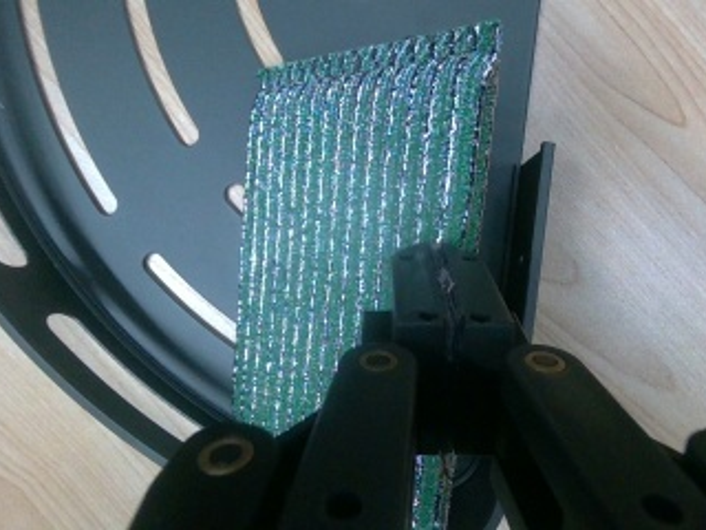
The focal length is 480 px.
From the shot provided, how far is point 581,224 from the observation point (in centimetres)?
16.3

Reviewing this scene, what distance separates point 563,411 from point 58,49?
0.683 ft

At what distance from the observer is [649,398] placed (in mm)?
162

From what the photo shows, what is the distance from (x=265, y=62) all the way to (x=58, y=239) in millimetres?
101

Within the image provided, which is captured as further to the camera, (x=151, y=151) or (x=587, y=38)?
(x=151, y=151)

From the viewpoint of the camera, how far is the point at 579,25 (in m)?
0.160

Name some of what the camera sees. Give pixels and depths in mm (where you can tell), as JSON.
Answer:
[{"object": "tray", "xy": [118, 199], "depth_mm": 183}, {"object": "straight side wall", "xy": [523, 221]}]

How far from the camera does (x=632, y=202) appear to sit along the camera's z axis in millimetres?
160

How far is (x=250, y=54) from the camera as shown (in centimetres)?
17.5

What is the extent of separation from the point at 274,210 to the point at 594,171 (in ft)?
0.368

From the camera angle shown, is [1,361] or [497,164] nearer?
[497,164]

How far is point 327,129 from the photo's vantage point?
0.151 meters

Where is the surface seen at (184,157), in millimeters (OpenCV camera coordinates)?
(-61, -39, 179)

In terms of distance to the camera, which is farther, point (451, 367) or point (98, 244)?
point (98, 244)

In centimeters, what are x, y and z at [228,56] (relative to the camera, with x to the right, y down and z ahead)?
(-4.4, -7.5, 17.6)

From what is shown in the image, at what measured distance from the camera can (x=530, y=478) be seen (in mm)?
65

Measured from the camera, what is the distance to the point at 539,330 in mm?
166
